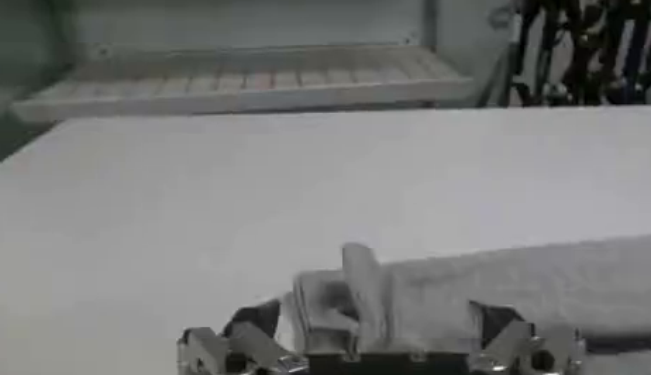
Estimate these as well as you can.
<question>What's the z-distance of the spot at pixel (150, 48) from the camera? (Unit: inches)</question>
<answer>48.6in.</answer>
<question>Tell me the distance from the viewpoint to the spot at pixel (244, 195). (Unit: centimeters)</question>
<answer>41.4cm.</answer>
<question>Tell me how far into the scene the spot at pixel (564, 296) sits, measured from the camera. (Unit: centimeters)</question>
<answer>27.5cm.</answer>
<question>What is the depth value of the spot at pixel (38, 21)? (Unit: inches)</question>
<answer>42.3in.</answer>
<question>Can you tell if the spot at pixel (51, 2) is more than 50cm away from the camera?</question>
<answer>Yes.</answer>
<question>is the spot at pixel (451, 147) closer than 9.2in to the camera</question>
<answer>No.</answer>
